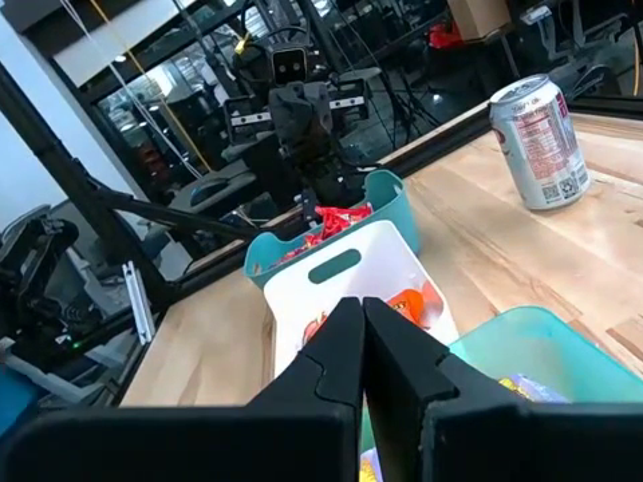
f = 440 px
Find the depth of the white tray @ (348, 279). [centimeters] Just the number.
43.9
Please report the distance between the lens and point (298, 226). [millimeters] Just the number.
775
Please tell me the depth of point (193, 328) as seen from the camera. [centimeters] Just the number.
65.0
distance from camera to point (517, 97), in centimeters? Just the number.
39.6
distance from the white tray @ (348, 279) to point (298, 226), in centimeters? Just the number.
34.9
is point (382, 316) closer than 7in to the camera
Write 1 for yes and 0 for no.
1
